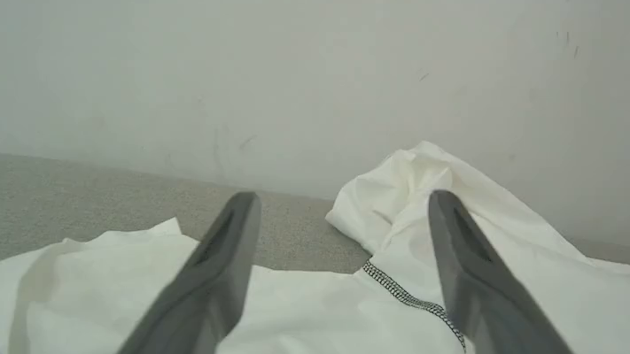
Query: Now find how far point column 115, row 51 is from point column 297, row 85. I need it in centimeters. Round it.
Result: 20 cm
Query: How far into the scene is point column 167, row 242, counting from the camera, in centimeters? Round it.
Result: 29 cm
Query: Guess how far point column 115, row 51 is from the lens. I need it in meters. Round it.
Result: 0.50 m
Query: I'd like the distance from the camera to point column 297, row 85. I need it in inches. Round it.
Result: 20 in
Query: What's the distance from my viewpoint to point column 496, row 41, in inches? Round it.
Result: 19 in
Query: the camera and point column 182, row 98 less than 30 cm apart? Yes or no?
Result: no
